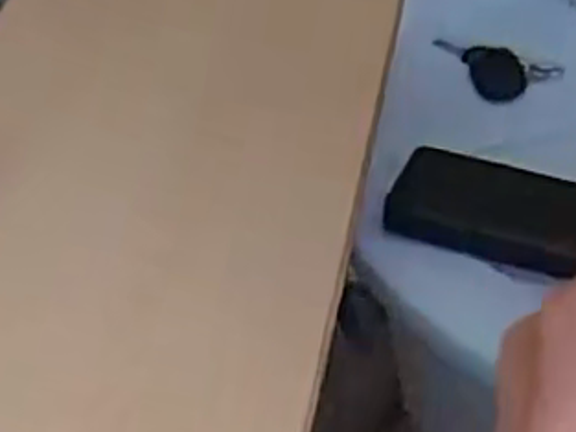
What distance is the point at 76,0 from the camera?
74.9 centimetres

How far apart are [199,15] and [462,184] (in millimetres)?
224

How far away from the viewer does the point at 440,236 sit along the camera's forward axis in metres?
0.687

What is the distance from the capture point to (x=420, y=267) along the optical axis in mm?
677

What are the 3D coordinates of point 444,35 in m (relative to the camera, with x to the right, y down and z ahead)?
(0.133, -0.153, 0.905)

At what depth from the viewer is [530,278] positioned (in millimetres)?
652

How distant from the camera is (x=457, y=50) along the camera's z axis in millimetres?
886

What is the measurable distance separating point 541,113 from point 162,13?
291 mm

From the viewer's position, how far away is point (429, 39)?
2.967 feet

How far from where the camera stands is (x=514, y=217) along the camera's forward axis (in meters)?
0.677

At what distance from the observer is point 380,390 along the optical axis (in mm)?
1290

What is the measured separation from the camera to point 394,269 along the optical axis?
0.677m

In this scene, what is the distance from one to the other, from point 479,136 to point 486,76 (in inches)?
3.20

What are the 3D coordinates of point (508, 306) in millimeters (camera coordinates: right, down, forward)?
(131, 53, 646)

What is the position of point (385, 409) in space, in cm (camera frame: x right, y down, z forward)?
(11.5, 22.5, 129.2)
